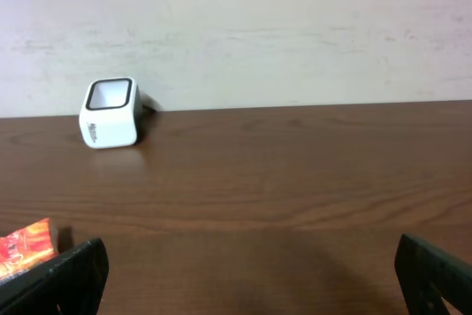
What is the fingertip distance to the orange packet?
Around 0.293 m.

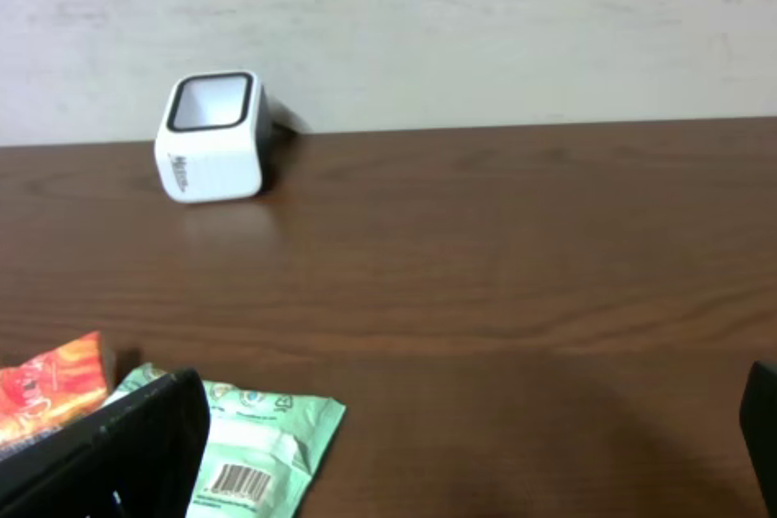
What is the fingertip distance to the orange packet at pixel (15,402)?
Around 0.294 m.

